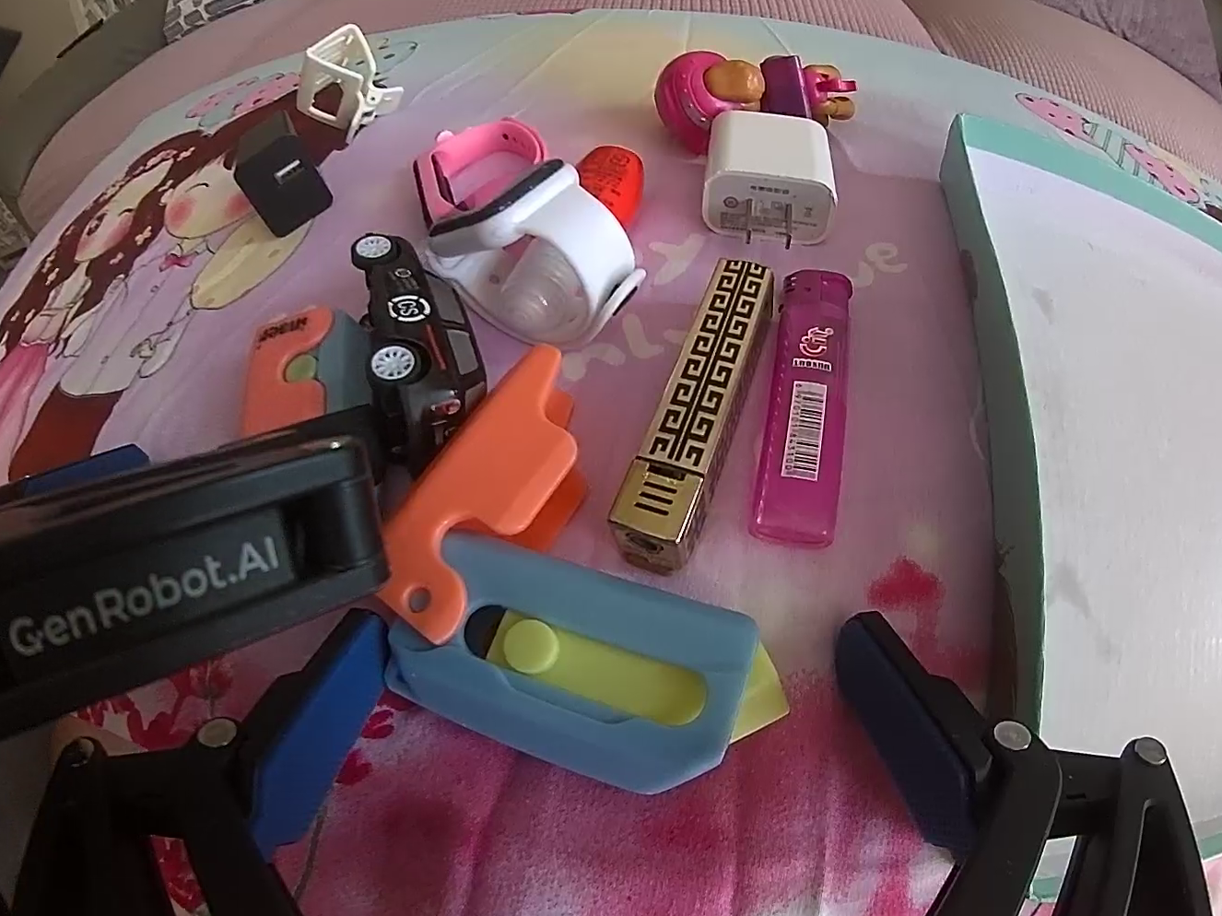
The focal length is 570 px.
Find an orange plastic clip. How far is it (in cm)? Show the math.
Location: (508, 477)
Edge pixels: (440, 452), (550, 543)
Apparent span = √((550 - 440)² + (543 - 452)²) = 143 px
Physical span ≈ 3.1 cm
Distance from the camera = focal length × physical span / apparent span = 570 × 3.1 / 143 = 12.4 cm
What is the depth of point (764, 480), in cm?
12.2
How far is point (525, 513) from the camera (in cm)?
11.3
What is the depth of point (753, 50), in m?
0.237
